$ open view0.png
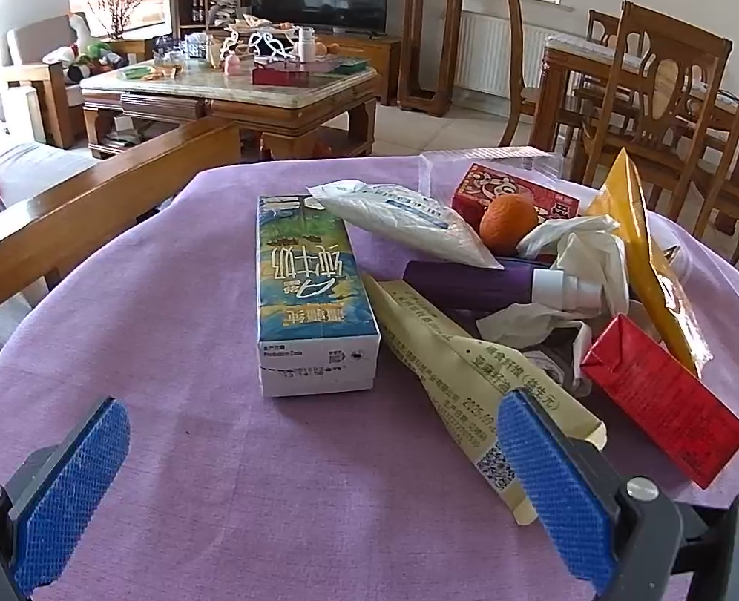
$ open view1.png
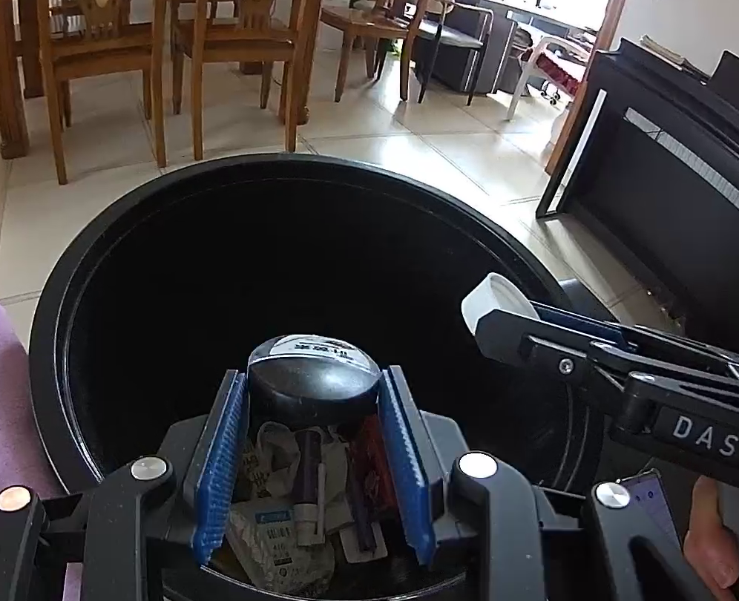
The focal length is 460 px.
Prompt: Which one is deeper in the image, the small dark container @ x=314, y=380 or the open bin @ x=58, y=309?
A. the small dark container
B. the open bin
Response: B

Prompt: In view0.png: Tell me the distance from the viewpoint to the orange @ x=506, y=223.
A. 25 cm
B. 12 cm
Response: A

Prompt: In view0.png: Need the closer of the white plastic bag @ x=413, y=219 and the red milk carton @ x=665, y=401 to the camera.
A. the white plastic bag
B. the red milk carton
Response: B

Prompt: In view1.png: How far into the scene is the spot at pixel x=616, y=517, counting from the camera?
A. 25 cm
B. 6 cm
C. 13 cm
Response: B

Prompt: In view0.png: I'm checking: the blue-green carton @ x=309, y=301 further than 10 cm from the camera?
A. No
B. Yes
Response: B

